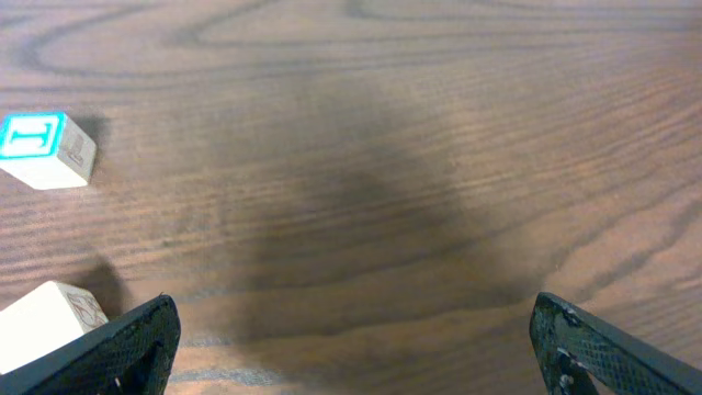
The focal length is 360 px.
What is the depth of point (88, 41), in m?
0.256
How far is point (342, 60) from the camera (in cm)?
26.5
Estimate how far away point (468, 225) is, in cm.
21.3
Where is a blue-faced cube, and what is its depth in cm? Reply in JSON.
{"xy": [47, 148], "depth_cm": 18.2}
